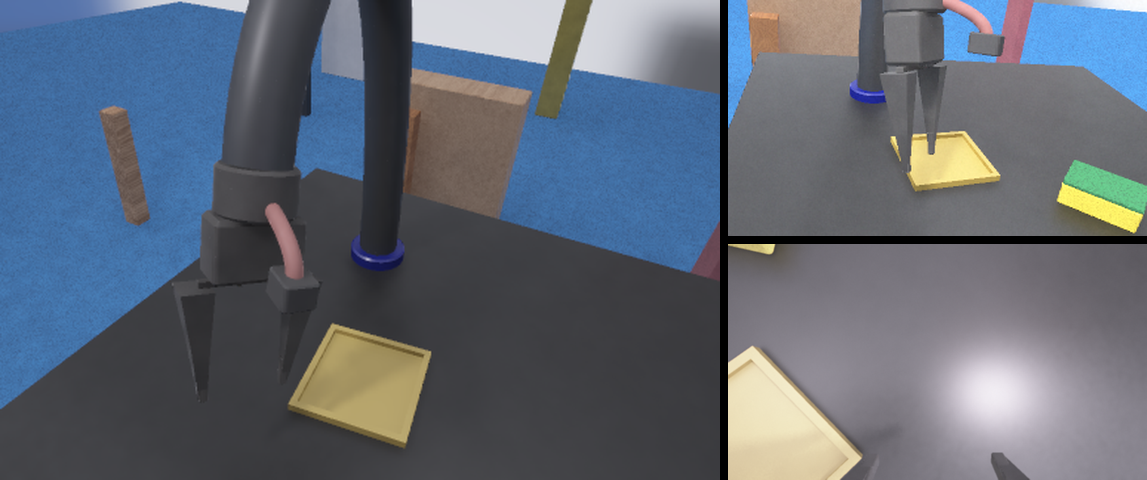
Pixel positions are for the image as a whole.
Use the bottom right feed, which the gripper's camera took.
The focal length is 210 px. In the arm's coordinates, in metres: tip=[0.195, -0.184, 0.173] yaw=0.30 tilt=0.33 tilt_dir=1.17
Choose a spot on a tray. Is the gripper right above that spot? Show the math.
Tray: at (779, 428)
Going straight down, the gripper lands at: (916, 429)
Error right in the image ≈ -0.125 m
Error up in the image ≈ 0.008 m
Image right, in the arm's axes = (cos(yaw), sin(yaw)) = (cos(0.30), sin(0.30)) = (0.955, 0.296)
Image up, in the arm's axes = (-sin(yaw), cos(yaw)) = (-0.296, 0.955)
Move = error right * image right + error up * image up = -0.125 * (0.955, 0.296) + 0.008 * (-0.296, 0.955) = (-0.122, -0.029) m
Goal = tip + move = (0.195, -0.184) + (-0.122, -0.029) = (0.073, -0.213) m
Length of the move = sqrt((-0.122)^2 + (-0.029)^2) = 0.125 m
Lined up (within 0.02 m)? 0.125 >= 0.02, so no
